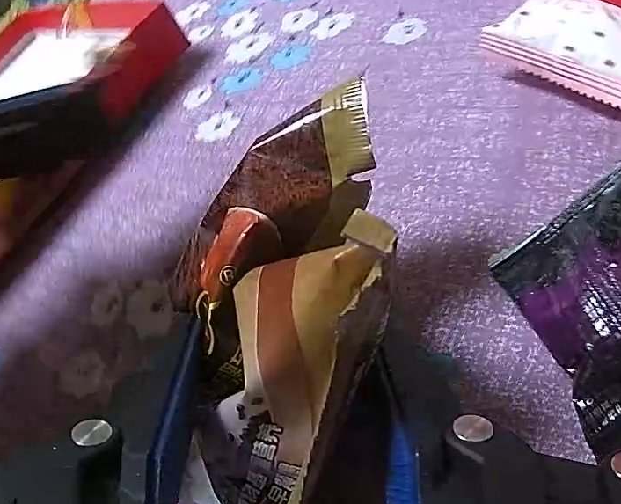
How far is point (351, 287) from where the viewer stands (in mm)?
95

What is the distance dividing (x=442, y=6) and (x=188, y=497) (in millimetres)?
205

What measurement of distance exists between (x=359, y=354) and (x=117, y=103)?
0.213 meters

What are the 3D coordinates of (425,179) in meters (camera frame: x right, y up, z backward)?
(0.036, 0.022, -0.164)

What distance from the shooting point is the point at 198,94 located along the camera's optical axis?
249mm

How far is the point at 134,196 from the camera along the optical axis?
0.223 metres

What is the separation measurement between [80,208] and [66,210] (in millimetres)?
11

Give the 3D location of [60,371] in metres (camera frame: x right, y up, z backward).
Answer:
(-0.091, -0.046, -0.182)

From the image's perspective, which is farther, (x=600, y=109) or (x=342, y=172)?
(x=600, y=109)

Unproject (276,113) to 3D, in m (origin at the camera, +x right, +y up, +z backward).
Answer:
(-0.013, 0.056, -0.214)

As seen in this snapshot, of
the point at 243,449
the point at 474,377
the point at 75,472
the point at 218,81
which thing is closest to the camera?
the point at 75,472

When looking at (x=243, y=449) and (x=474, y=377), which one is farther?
(x=474, y=377)

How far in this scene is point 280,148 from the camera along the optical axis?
0.115 m

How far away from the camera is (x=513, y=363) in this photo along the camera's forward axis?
122 mm

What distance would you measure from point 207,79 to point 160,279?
0.379ft

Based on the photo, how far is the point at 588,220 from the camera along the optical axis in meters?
0.113

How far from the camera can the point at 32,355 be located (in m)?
0.193

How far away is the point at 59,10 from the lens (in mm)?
350

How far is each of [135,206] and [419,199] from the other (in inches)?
4.81

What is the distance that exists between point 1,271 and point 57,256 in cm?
4.3

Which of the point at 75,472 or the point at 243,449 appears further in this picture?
the point at 243,449

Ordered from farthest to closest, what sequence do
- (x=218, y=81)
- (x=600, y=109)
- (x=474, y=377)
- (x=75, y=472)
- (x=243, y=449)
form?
(x=218, y=81), (x=600, y=109), (x=474, y=377), (x=243, y=449), (x=75, y=472)

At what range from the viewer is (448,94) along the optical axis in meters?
0.179
